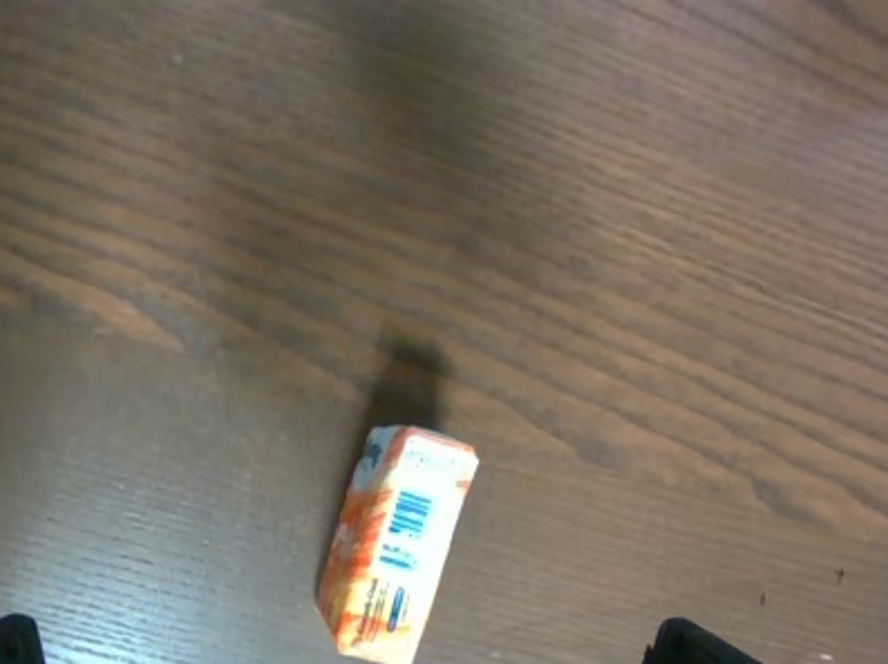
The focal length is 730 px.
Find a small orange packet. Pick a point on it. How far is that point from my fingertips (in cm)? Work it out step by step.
Where the fingertips would meet: at (331, 660), depth ≈ 9.5 cm
Small orange packet: at (414, 470), depth ≈ 23.1 cm
Forward = object depth - fingertip depth = 23.1 - 9.5 = 13.6 cm
Right of the fingertips ≈ 2.5 cm
Down from the fingertips ≈ -1.3 cm
Total distance = sqrt(forward^2 + right^2 + down^2) = sqrt(13.6^2 + 2.5^2 + (-1.3)^2) = 13.9 cm
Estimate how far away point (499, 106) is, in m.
0.297
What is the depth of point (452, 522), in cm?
23.2
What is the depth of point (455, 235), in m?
0.292
